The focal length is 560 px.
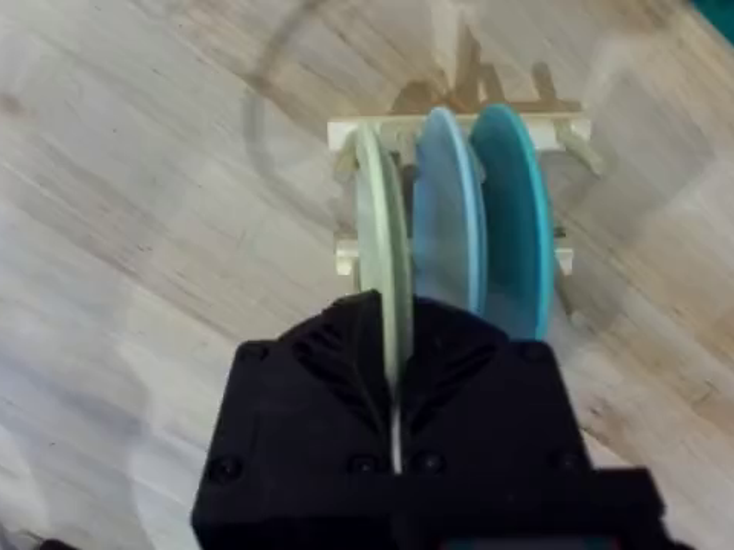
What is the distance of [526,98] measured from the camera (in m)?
0.269

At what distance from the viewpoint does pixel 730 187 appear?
0.282 meters

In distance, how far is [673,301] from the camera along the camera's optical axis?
12.40 inches

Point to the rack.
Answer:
(451, 136)

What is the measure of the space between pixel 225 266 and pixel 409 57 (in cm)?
15.3

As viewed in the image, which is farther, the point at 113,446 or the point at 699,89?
the point at 113,446

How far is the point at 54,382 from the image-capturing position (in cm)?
37.2

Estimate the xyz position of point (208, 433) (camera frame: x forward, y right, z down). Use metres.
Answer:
(0.384, -0.107, 0.107)

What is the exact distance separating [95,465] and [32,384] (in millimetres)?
75

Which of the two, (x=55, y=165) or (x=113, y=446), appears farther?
(x=113, y=446)

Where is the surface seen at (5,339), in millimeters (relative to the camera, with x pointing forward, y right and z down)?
(358, -225, 41)

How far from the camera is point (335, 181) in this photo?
11.62 inches

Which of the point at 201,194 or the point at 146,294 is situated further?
the point at 146,294

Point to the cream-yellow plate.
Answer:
[381,262]

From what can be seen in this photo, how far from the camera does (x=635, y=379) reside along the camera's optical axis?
341mm

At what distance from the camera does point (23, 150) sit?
30.1 cm

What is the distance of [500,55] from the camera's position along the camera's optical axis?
26.1 cm

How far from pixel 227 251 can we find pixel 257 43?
0.114 meters

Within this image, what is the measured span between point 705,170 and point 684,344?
10.8cm
